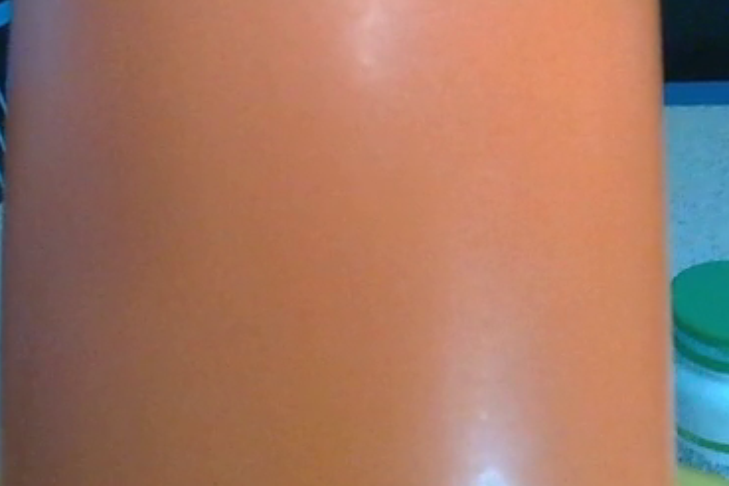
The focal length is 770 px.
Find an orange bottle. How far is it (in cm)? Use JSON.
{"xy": [336, 404], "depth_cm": 4.7}
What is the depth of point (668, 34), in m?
0.617
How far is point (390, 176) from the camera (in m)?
0.049
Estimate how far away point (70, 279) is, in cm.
5.2
